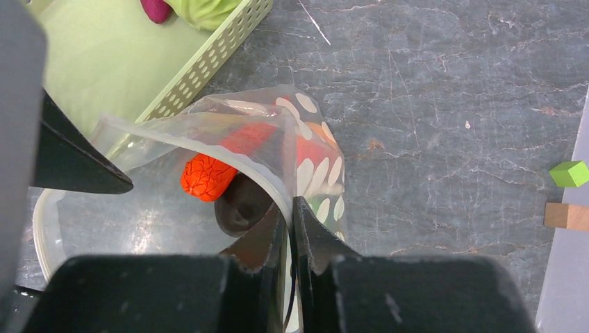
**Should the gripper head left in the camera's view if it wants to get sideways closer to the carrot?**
Yes

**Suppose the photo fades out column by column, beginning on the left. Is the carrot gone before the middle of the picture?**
Yes

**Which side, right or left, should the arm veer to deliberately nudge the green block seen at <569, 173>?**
Right

